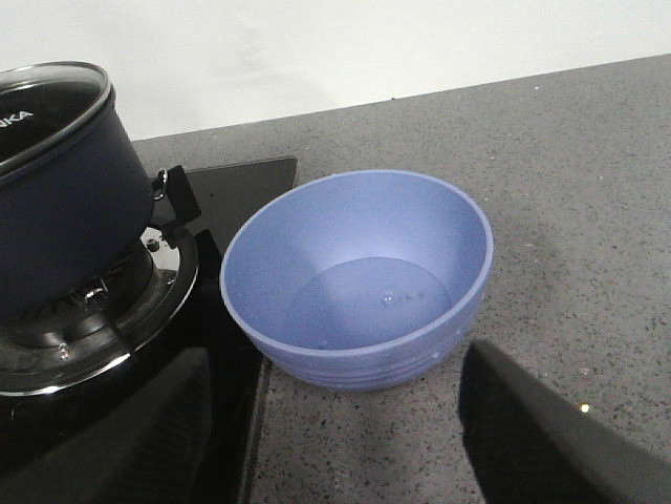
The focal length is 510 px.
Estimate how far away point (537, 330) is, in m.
0.303
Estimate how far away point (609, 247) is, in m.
0.344
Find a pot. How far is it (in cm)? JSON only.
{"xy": [76, 186], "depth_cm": 28.0}
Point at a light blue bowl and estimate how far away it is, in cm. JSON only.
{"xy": [354, 277], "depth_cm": 35.0}
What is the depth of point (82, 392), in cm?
32.5
